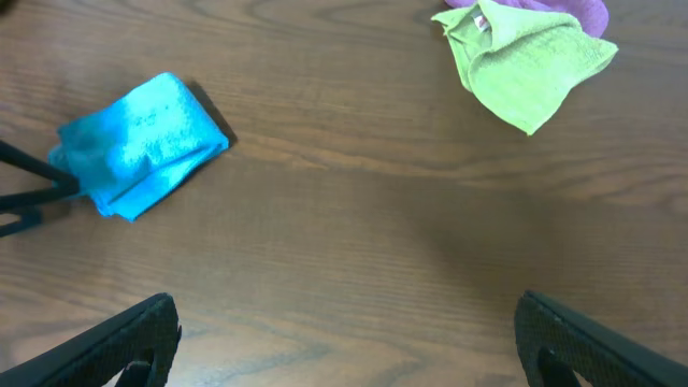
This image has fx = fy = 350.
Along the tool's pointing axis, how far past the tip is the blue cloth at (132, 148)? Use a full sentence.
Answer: The approach-axis offset between the TCP and the blue cloth at (132, 148) is 25.5cm.
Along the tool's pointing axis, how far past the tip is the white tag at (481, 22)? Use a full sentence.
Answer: The approach-axis offset between the TCP and the white tag at (481, 22) is 37.9cm.
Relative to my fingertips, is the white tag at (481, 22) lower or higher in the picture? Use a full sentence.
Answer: The white tag at (481, 22) is higher in the picture.
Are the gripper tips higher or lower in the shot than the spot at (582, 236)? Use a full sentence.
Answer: The gripper tips are lower in the shot.
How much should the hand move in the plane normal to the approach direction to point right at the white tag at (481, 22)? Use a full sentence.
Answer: To center the white tag at (481, 22) on the tool axis, the gripper moves 16.1cm right and 8.4cm up.
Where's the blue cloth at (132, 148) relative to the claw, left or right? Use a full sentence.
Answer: Relative to the gripper, the blue cloth at (132, 148) is on the left.
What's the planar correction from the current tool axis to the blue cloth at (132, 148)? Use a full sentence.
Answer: To center the blue cloth at (132, 148) on the tool axis, the gripper moves 20.7cm left and 3.2cm down.
